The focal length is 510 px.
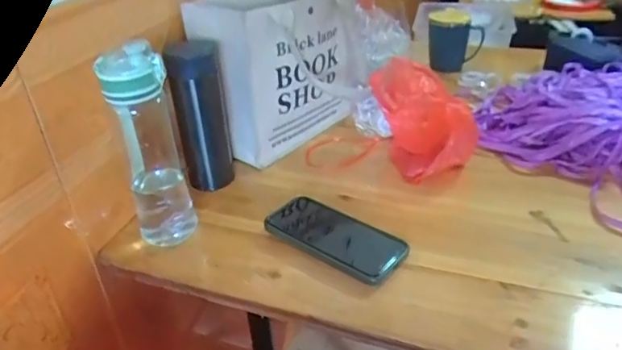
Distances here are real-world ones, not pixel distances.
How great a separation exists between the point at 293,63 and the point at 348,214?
9.09 inches

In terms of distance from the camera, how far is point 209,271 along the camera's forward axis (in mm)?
579

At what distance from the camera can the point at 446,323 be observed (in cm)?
49.1

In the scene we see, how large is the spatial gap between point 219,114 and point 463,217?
0.346 meters

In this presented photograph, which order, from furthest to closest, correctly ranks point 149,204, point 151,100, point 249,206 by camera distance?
point 249,206 > point 149,204 > point 151,100

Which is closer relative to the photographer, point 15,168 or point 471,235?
point 15,168

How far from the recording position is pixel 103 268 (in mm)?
619

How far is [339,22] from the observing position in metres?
0.761

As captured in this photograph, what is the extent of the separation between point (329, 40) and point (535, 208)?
378 millimetres

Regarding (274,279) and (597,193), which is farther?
(597,193)

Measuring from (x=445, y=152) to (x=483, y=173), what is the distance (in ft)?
0.285

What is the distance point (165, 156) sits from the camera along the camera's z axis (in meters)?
0.603

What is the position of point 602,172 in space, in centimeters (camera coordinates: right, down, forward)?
(39.1, -0.3, 68.3)

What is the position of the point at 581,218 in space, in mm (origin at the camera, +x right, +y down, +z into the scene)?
(317, 51, 597)

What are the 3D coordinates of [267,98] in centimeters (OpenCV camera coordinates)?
(-6.2, -10.9, 73.0)

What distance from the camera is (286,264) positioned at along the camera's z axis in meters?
0.573

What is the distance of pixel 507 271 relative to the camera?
1.790ft

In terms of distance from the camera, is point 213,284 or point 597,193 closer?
point 213,284

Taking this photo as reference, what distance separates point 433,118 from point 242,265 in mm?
325

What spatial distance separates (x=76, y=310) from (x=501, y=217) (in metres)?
0.523

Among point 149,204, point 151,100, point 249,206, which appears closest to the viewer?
point 151,100

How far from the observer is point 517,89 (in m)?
0.921

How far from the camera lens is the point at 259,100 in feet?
2.381
